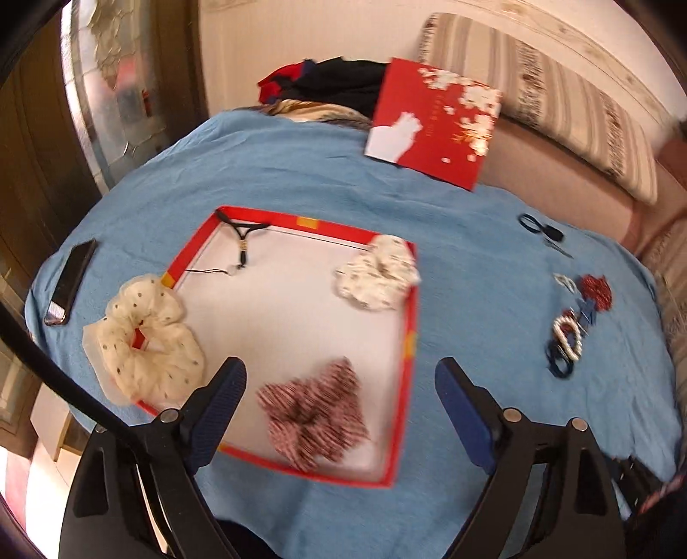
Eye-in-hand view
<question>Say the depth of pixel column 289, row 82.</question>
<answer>63.5 centimetres.</answer>
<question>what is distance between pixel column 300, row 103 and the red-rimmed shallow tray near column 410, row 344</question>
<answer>66.8 centimetres.</answer>
